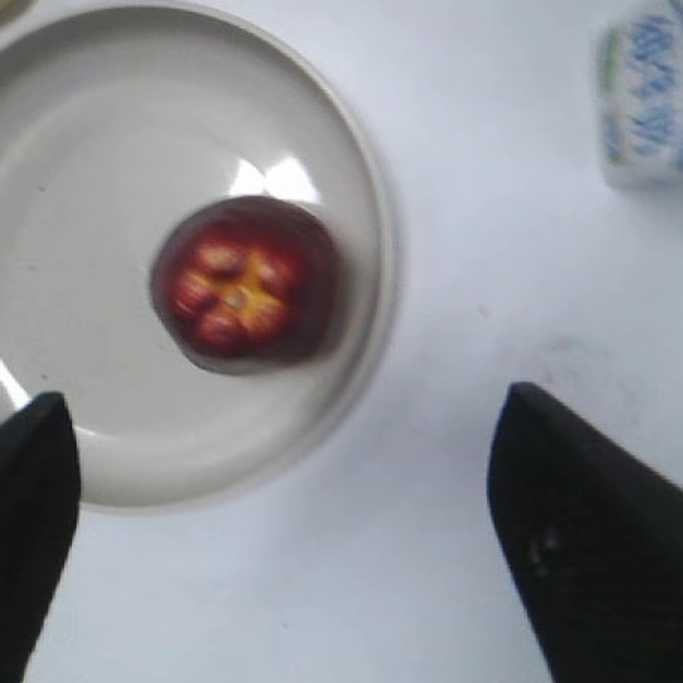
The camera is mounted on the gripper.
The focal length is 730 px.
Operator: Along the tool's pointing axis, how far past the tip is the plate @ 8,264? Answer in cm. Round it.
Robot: approximately 20 cm
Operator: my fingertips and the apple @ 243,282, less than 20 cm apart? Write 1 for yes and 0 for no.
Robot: 1
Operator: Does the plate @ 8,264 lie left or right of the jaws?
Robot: left
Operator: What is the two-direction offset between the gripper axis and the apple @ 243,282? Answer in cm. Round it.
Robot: 1 cm left, 3 cm down
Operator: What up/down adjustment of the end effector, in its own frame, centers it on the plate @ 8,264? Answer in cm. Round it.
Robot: 5 cm down
